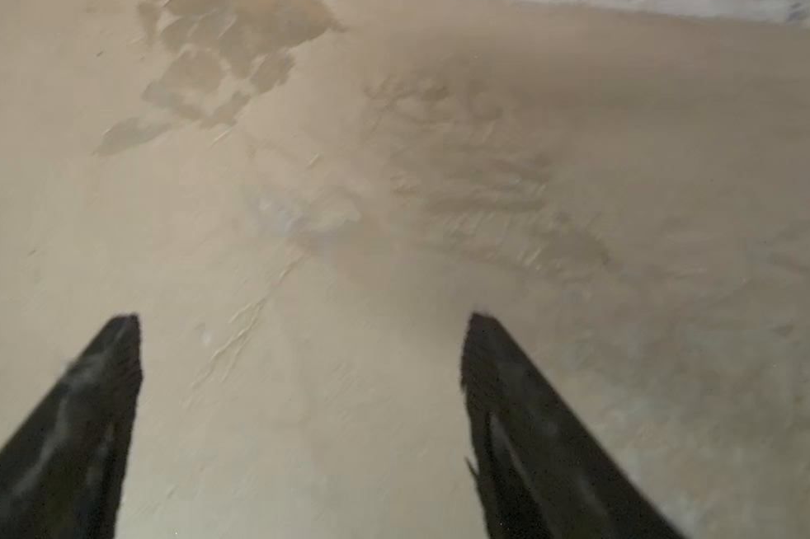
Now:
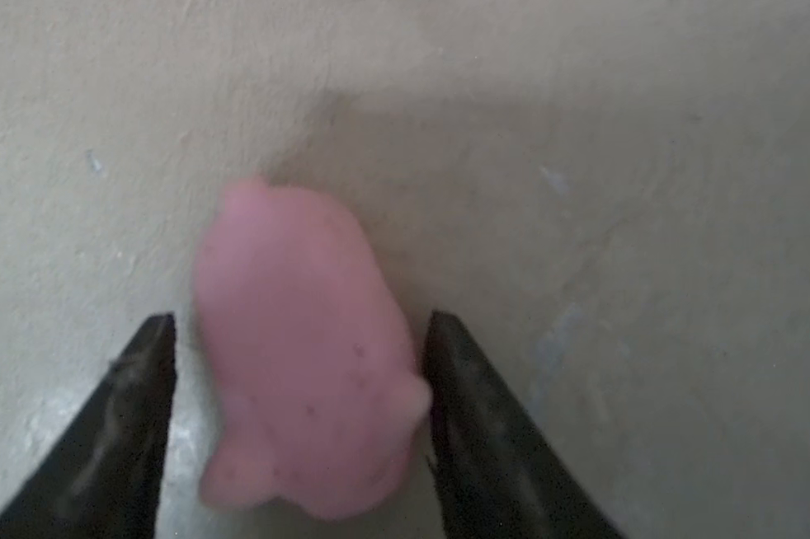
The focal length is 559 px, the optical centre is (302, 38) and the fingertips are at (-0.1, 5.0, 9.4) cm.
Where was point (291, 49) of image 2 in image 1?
[240, 450]
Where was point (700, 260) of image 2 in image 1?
out of view
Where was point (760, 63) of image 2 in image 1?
out of view
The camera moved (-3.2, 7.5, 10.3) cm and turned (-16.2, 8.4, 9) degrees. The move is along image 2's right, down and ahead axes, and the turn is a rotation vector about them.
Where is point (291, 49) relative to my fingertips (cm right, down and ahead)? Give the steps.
In image 1: (240, 450)
Lens distortion: small, but non-square pixels can throw off triangulation
Estimated depth ≈ 11.0 cm
Right of the camera = (x - centre x) · depth / focal length = (291 - 302) · 11.0 / 559 = -0.2 cm
Down from the camera = (y - centre y) · depth / focal length = (49 - 38) · 11.0 / 559 = 0.2 cm
From the fingertips = (right, down, depth) - fingertips = (-0.2, 0.2, 11.0) - (-0.1, 5.0, 9.4) = (-0.1, -4.8, 1.6) cm
Would closing now pinch that exact spot? no
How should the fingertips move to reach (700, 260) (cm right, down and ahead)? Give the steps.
In image 1: out of view, so can't triangulate
Estimated depth ≈ 9.4 cm
Right of the camera ≈ 6.7 cm
Down from the camera ≈ 3.5 cm
From the fingertips = (right, down, depth) - fingertips = (6.7, 3.5, 9.4) - (-0.1, 5.0, 9.4) = (6.8, -1.5, 0.0) cm
Would closing now pinch that exact spot? no
